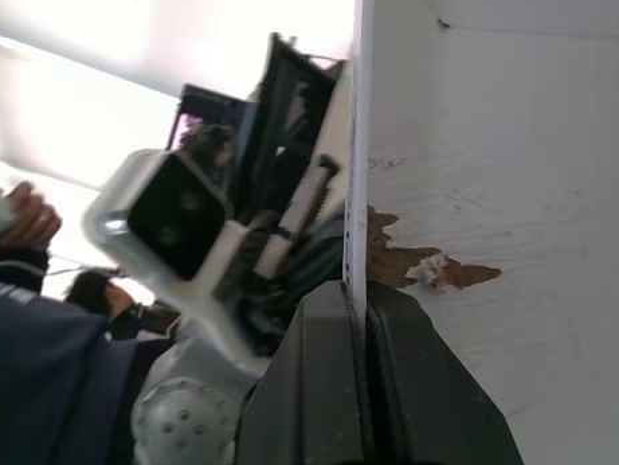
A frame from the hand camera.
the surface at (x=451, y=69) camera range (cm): 13.1
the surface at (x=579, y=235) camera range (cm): 12.6
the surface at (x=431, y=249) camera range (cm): 12.0
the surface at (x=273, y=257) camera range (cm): 19.5
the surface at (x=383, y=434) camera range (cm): 6.5
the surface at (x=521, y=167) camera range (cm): 12.7
